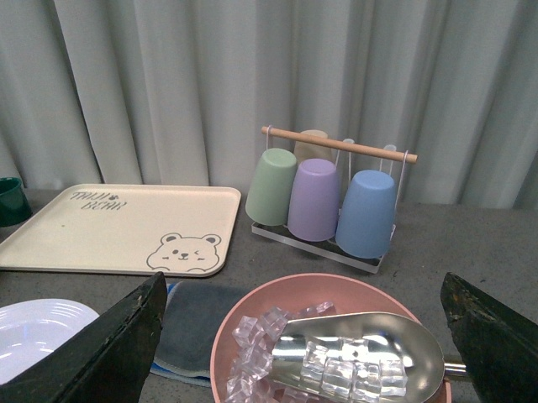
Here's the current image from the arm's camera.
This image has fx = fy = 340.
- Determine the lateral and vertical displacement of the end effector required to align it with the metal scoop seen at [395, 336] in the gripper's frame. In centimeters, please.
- Right by 10.5 cm, down by 18.2 cm.
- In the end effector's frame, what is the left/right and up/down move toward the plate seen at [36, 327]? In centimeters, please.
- Left by 29.4 cm, down by 26.2 cm.
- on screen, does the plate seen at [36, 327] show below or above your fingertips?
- Below.
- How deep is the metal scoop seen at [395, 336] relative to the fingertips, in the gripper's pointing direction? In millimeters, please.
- Approximately 124 mm.
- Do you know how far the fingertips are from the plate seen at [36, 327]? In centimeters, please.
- Approximately 44.2 cm.
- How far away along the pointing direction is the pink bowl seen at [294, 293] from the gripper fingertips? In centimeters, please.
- Approximately 19.9 cm.
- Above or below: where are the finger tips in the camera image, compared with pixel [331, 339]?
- Above.
